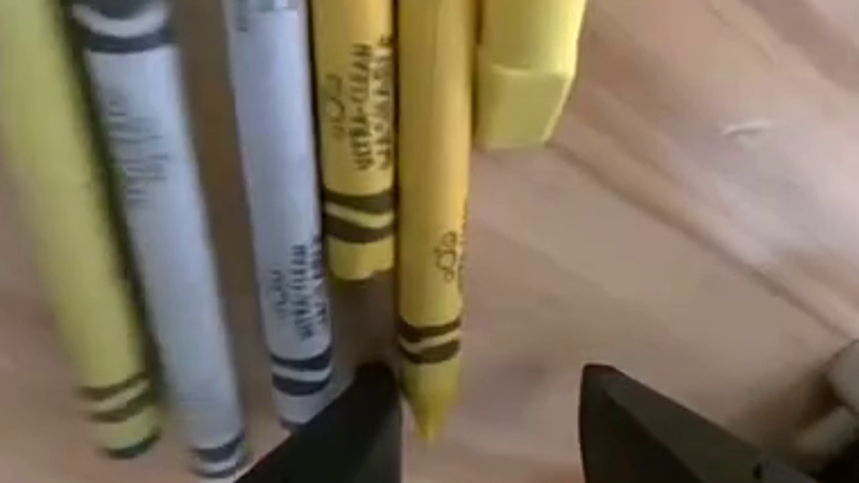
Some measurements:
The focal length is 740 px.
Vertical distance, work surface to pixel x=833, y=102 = 0 centimeters.
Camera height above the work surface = 9 centimeters.
